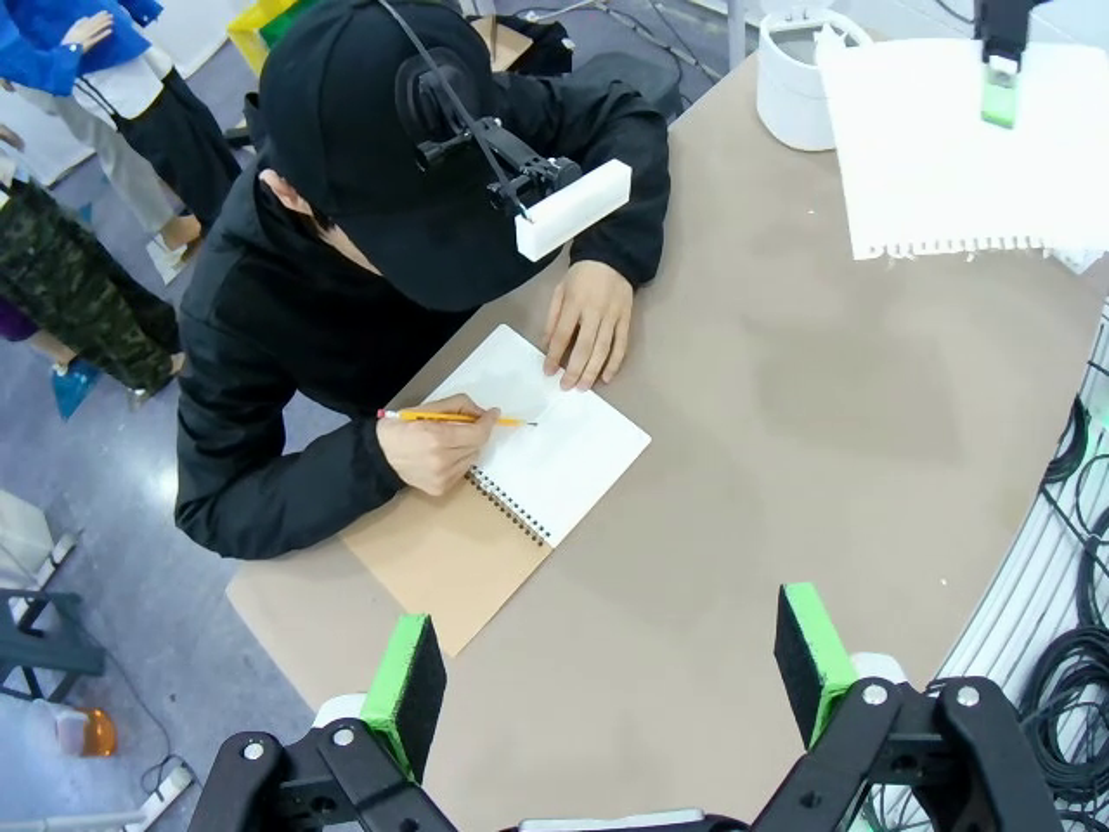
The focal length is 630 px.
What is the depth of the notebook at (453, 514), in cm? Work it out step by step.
Physical span ≈ 26.2 cm
Edges: (387, 587), (566, 392)
Span in pixels = √((566 - 387)² + (587 - 392)²) = 265 px
Distance = focal length · physical span / span in pixels = 630 · 26.2 / 265 = 62.3 cm
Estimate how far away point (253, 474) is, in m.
0.608
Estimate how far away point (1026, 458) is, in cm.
51.0
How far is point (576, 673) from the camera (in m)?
0.525
